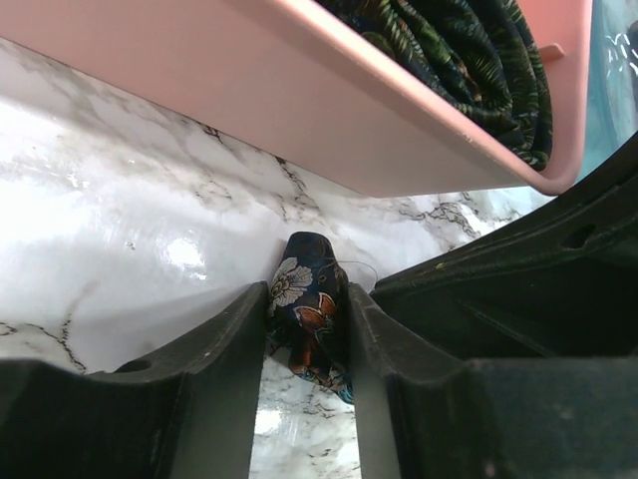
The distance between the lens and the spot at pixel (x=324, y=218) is 175mm.
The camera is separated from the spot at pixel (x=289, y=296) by 134mm.
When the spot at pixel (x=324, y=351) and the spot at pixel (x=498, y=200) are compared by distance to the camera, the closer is the spot at pixel (x=324, y=351).
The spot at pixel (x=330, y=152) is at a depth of 137mm.
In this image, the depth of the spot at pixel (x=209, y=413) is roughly 76mm.
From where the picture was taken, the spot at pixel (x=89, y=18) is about 87mm away.
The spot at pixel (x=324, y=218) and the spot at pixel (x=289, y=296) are 52mm apart.
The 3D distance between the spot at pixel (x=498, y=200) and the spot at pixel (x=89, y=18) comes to 250mm.
